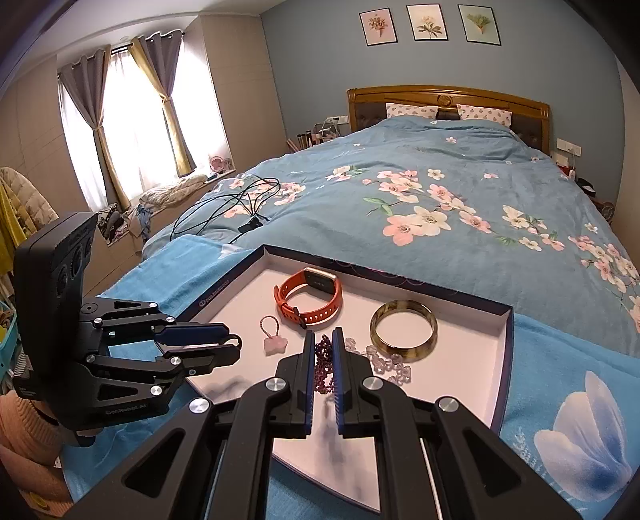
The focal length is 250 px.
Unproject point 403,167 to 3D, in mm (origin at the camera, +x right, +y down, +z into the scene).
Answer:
(263, -352, 703)

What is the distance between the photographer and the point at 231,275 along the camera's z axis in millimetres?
283

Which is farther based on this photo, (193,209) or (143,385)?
(193,209)

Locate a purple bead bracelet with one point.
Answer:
(324, 361)

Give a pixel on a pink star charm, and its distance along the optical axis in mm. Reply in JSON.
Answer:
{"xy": [275, 345], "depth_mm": 217}

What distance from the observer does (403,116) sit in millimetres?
1518

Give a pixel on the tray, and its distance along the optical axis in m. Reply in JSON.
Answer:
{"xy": [507, 351], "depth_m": 0.147}

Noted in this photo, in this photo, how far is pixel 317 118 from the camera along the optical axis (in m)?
2.23

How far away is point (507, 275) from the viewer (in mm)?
320

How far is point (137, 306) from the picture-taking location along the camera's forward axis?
0.533 feet

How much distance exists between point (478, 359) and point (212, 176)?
8.277ft

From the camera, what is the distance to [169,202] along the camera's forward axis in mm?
1766

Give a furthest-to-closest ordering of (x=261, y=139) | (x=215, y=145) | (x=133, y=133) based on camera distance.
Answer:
(x=261, y=139) → (x=215, y=145) → (x=133, y=133)

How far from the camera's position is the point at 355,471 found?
0.13m

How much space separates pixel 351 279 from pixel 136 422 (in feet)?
0.91

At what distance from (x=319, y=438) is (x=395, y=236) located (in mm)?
365

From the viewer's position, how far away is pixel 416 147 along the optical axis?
3.169ft

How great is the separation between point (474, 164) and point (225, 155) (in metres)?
2.26

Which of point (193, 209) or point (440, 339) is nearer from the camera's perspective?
point (440, 339)

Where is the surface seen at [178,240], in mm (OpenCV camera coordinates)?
(-310, -80, 466)
